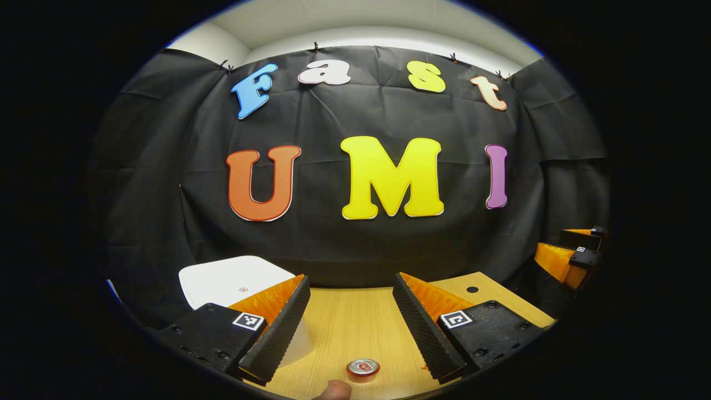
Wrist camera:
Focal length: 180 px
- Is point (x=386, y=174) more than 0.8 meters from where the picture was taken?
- No.
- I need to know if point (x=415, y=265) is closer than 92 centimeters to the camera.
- Yes.
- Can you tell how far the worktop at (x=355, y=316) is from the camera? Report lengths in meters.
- The depth is 0.453 meters.
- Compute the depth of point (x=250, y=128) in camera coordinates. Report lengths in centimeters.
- Estimated at 54.9 centimeters.
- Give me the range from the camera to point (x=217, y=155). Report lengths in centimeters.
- That's 53.4 centimeters.
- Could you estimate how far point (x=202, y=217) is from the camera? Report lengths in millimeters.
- 522 millimeters or so.
